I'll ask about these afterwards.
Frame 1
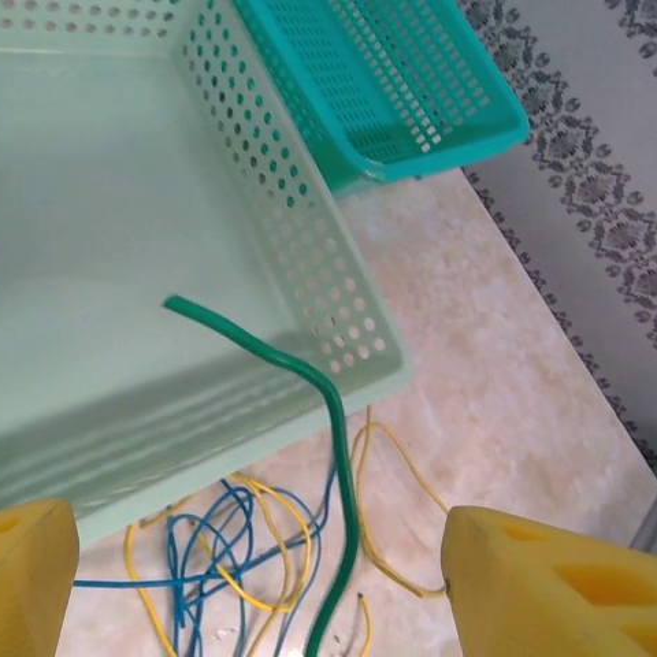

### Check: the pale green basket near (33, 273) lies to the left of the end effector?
Yep

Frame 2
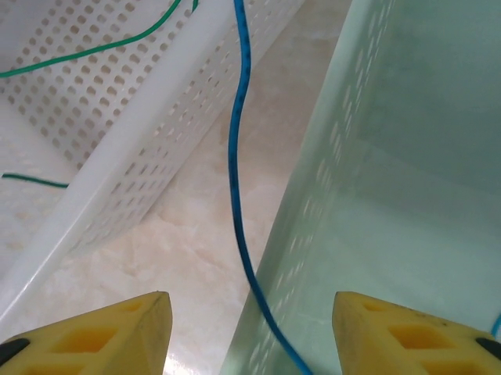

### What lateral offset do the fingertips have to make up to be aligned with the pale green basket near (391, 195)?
77 mm right

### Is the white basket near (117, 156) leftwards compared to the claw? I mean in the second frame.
Yep

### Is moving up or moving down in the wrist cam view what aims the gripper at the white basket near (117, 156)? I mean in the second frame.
Up

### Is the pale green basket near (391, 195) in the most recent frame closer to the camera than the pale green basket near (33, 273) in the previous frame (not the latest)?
Yep

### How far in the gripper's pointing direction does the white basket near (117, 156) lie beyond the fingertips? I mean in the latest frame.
20 mm

